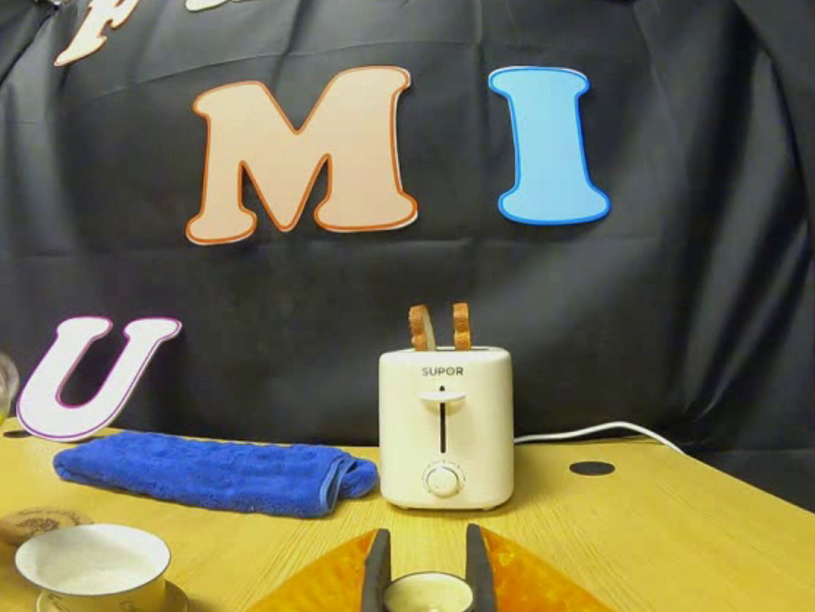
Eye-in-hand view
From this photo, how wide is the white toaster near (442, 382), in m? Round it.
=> 0.13 meters.
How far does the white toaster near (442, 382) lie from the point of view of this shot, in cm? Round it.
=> 43 centimeters.
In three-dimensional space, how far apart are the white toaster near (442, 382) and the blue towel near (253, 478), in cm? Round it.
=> 24 centimeters.
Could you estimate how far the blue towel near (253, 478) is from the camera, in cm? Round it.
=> 46 centimeters.
